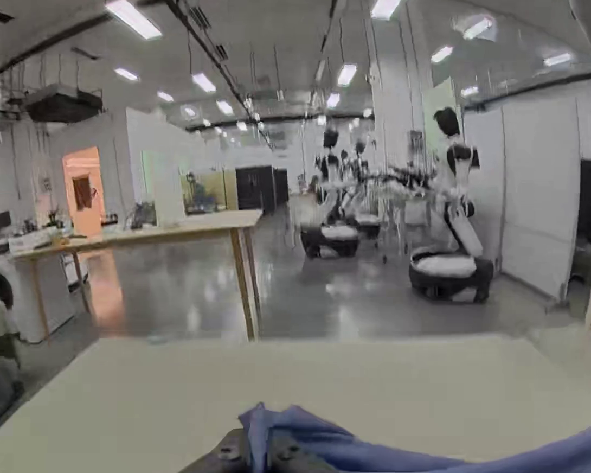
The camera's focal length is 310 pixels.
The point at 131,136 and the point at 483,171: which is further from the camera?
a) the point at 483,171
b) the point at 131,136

b)

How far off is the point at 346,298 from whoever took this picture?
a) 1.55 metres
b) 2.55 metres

b)

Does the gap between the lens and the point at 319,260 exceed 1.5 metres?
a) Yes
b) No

a)

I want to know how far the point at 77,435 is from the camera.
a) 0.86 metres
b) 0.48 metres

b)

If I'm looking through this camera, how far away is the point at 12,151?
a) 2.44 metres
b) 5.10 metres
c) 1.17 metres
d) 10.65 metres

b)

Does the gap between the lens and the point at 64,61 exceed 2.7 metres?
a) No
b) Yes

b)

